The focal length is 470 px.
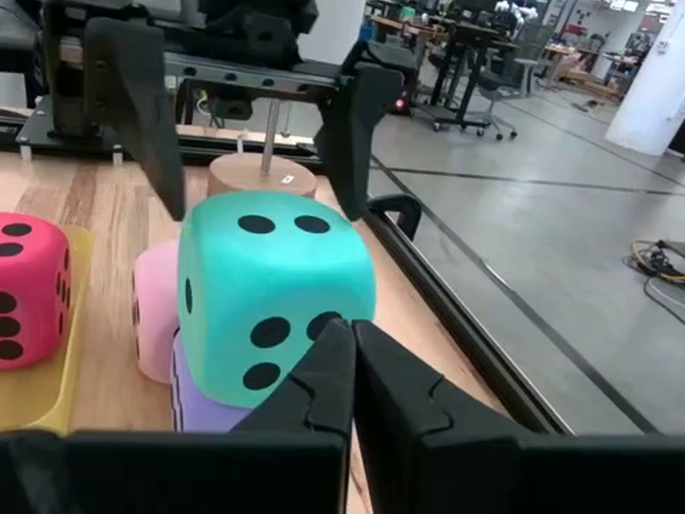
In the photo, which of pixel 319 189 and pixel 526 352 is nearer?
pixel 319 189

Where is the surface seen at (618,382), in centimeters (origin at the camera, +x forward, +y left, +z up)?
(187.4, -106.3, -48.8)

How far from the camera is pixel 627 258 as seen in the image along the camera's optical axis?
2916 mm

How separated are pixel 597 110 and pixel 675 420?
485.8 centimetres

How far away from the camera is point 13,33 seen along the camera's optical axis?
0.778 m

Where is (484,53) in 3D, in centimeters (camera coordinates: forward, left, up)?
(456.1, -134.8, 195.1)

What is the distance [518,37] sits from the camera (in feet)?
15.742

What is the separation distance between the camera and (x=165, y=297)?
0.279 metres

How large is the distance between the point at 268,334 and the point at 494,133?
16.703ft

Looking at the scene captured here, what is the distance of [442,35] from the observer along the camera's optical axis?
4683 mm

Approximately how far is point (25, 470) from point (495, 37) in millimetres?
5157

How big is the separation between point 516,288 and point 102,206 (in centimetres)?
212.5

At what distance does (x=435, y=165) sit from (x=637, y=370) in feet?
6.925

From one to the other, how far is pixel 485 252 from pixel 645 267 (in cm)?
103.3

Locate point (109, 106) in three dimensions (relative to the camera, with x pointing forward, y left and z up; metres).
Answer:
(0.201, 0.105, 0.068)

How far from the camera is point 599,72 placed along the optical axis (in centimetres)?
560.1

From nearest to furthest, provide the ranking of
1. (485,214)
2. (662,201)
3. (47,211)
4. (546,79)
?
(47,211), (485,214), (662,201), (546,79)

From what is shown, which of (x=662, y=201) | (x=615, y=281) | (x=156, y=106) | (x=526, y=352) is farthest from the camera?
(x=662, y=201)

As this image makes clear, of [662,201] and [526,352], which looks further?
[662,201]

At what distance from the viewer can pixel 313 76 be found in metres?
0.244

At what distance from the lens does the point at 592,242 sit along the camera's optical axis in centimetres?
301.0

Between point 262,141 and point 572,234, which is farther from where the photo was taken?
point 572,234

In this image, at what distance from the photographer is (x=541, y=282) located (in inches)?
95.37
